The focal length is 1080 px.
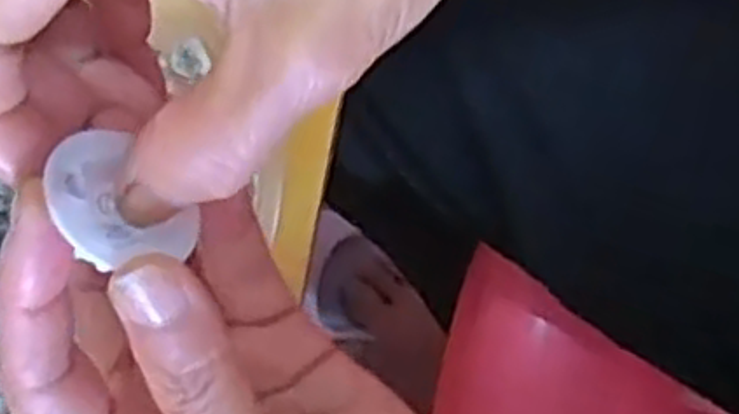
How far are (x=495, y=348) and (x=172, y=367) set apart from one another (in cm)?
32.9

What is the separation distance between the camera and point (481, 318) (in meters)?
0.522

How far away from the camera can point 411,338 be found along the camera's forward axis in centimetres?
81.8

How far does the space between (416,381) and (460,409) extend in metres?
0.311

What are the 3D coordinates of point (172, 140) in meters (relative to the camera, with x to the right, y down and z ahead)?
(-0.036, -0.012, 0.196)

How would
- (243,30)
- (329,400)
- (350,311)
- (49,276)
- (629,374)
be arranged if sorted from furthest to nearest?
(350,311)
(629,374)
(329,400)
(49,276)
(243,30)

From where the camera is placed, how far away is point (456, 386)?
51.7 cm

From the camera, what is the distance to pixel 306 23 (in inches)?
7.35

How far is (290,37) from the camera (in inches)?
7.35

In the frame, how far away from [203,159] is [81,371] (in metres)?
0.060

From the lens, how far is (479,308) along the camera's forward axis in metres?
0.523

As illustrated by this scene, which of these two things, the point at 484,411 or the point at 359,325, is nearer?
the point at 484,411

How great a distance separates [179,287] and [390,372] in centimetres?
63.1

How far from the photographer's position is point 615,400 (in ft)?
1.680

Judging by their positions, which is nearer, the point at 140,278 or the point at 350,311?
the point at 140,278

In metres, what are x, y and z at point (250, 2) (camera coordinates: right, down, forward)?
(-0.021, -0.036, 0.187)

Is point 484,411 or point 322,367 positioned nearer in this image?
point 322,367

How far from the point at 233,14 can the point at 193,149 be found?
25 mm

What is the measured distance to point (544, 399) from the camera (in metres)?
0.515

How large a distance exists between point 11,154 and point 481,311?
347 mm

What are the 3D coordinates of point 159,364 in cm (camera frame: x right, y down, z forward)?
(-4.1, 3.0, 20.9)

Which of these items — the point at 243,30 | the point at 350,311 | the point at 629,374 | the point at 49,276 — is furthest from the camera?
the point at 350,311

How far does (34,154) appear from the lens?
207 millimetres
